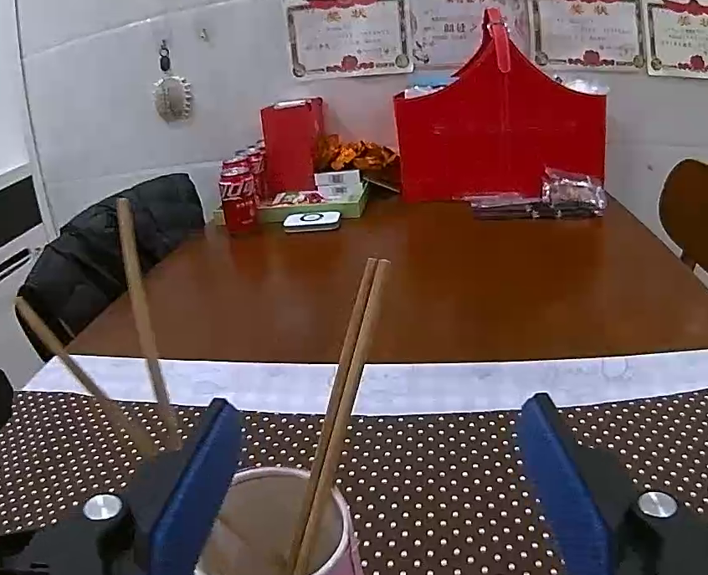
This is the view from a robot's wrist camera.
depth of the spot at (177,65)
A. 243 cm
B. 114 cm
B
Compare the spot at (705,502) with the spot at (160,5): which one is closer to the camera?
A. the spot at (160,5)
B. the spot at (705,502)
B
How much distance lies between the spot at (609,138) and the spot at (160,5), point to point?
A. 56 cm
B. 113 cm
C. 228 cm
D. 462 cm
B
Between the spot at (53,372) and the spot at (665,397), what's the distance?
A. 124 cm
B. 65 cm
B
